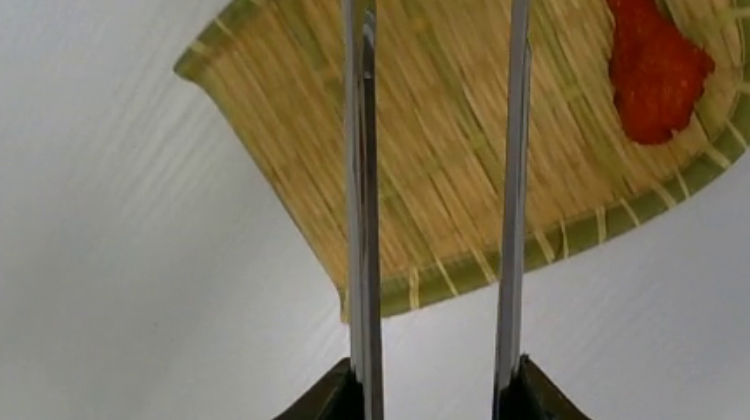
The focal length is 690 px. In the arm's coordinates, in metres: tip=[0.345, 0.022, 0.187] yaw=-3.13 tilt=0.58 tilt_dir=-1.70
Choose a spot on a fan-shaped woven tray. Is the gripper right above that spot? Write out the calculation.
Fan-shaped woven tray: pixel (265, 60)
Spot straight below the gripper: (405, 222)
Offset right in the image ≈ -0.053 m
Offset up in the image ≈ 0.066 m
Image right, in the arm's axes = (cos(yaw), sin(yaw)) = (cos(-3.13), sin(-3.13)) = (-1.000, -0.012)
Image up, in the arm's axes = (-sin(yaw), cos(yaw)) = (0.012, -1.000)
Move = offset right · image right + offset up · image up = -0.053 · (-1.000, -0.012) + 0.066 · (0.012, -1.000) = (0.054, -0.065) m
New position = tip + move = (0.345, 0.022) + (0.054, -0.065) = (0.399, -0.043) m
Length of the move = √(0.054² + (-0.065)²) = 0.085 m
Lined up (within 0.02 m)? 0.085 ≥ 0.02, so no
